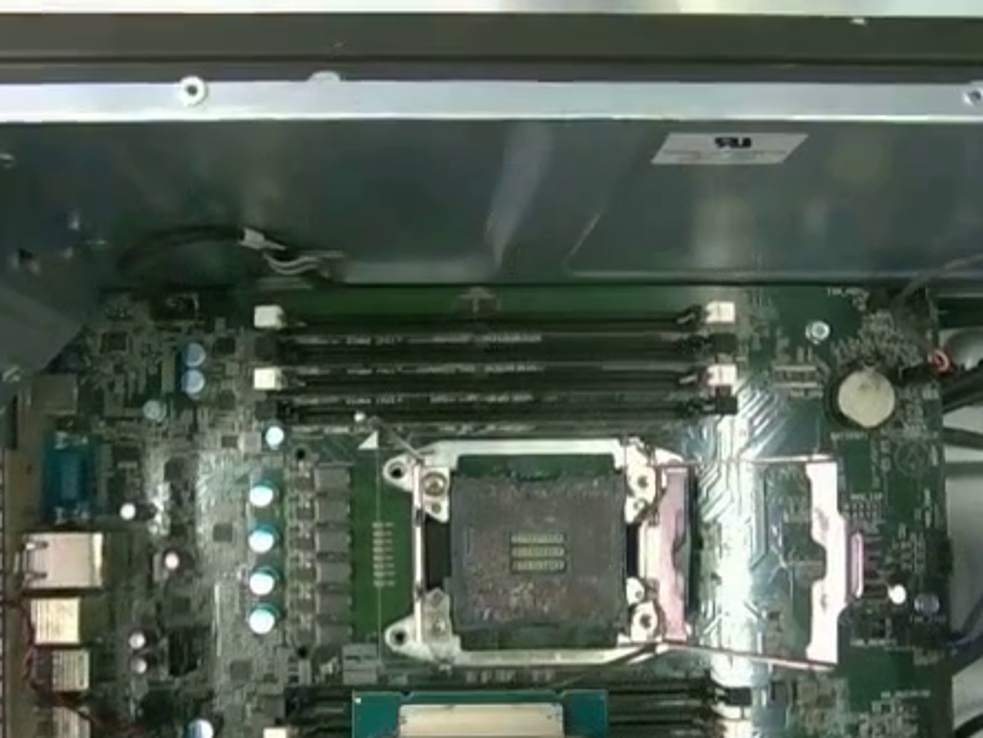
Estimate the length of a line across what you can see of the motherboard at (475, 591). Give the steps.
Actual size ≈ 30.2 cm
Edge pixels: (33, 589), (945, 595)
Apparent size = sqrt((945 - 33)^2 + (595 - 589)^2) = 912 px
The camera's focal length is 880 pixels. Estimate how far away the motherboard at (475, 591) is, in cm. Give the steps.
Distance = focal length * actual size / apparent size = 880 * 30.2 / 912 = 29.1 cm
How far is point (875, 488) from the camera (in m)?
0.30
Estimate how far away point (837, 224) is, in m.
0.24
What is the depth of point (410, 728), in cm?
14.9
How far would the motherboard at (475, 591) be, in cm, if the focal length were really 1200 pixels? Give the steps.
Distance = focal length * actual size / apparent size = 1200 * 30.2 / 912 = 39.7 cm
